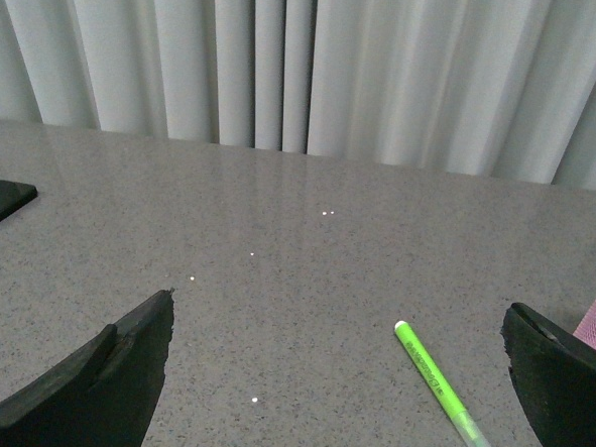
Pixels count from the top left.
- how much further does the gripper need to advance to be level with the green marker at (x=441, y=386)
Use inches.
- ~5.3 in
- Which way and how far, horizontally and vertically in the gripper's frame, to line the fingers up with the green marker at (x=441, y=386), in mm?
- 106 mm to the right, then 208 mm down
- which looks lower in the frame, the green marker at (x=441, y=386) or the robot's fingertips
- the green marker at (x=441, y=386)
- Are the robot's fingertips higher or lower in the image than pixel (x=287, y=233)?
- lower
